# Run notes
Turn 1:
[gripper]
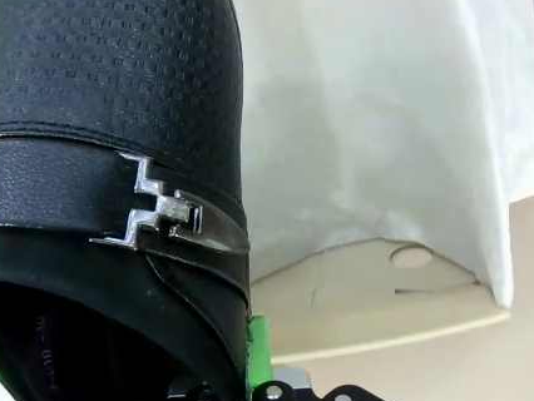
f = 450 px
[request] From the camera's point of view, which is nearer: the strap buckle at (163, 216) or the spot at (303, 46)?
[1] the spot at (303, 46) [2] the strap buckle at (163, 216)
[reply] 2
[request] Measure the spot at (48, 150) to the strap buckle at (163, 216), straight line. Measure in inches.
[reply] 1.1 inches.
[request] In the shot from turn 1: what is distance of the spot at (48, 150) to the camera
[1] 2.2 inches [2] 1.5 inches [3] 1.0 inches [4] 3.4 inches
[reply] 4
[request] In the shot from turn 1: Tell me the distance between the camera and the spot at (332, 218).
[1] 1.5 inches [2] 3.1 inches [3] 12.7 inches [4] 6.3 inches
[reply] 3
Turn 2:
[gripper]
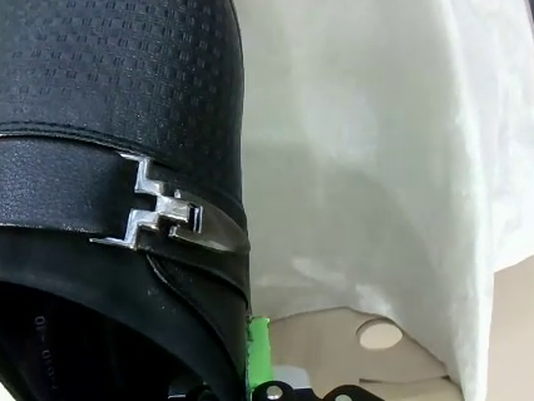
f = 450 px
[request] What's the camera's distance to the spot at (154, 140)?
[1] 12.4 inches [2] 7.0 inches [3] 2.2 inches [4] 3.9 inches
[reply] 4
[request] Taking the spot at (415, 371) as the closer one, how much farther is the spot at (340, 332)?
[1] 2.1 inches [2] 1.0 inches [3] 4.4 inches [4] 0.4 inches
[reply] 1
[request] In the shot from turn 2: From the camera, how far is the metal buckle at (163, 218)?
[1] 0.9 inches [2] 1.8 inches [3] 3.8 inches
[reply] 3
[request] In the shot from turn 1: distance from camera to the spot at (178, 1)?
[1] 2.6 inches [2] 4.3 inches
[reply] 2
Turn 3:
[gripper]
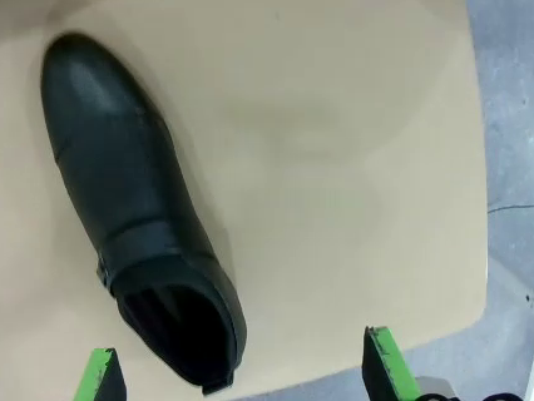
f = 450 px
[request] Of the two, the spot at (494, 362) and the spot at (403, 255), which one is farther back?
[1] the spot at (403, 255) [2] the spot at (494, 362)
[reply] 2
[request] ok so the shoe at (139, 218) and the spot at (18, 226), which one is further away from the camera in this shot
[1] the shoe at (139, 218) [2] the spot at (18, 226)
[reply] 2
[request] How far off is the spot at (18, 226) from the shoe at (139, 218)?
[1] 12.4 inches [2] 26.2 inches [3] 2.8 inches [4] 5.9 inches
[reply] 4
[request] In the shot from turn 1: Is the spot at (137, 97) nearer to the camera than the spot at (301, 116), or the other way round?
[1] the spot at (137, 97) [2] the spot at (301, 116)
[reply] 1
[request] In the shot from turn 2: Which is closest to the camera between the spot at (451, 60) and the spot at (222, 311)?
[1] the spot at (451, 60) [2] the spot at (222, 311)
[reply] 2
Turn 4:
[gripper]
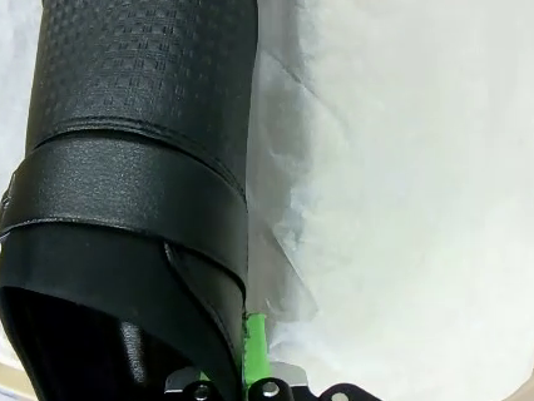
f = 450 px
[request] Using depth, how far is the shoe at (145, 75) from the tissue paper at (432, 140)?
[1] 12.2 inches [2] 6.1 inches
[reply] 2
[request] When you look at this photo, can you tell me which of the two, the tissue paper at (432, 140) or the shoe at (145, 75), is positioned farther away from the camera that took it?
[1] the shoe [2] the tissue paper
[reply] 2
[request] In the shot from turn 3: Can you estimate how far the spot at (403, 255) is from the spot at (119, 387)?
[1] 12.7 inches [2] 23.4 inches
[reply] 1
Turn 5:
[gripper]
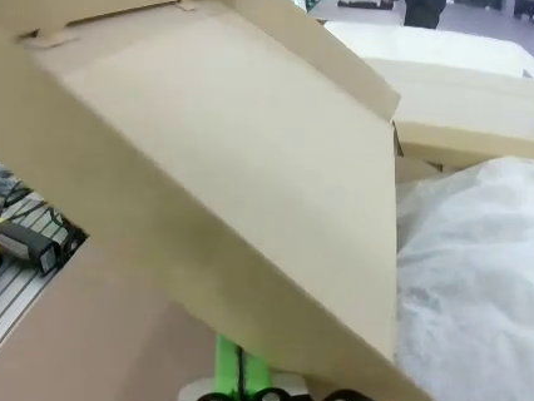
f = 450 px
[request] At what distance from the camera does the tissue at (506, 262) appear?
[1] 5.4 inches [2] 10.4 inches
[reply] 2
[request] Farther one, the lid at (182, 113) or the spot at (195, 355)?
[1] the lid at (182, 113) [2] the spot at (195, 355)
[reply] 2
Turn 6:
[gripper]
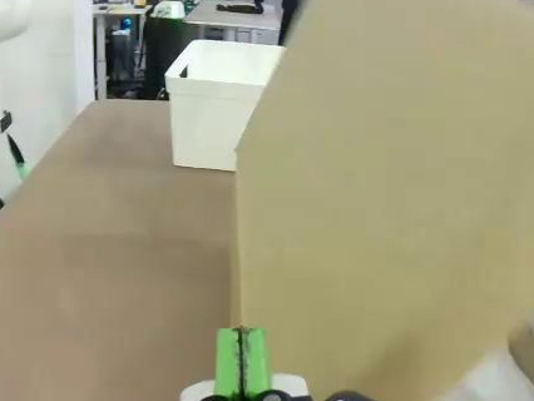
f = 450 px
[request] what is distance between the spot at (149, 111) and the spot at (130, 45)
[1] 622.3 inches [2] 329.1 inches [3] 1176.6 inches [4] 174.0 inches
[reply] 4
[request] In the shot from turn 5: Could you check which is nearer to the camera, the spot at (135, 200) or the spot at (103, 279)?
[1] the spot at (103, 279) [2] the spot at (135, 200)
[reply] 2
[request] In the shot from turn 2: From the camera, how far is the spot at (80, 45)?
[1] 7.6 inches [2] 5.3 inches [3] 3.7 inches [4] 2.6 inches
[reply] 3
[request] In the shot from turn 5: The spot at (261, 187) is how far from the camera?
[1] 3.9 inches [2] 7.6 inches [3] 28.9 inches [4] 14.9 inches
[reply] 2
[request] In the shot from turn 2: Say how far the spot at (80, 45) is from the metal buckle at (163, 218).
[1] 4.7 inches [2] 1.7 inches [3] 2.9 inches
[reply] 2
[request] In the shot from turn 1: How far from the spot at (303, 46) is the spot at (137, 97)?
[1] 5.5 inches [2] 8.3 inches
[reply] 2
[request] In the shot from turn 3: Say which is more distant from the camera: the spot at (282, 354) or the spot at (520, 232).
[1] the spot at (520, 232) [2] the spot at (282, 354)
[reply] 1
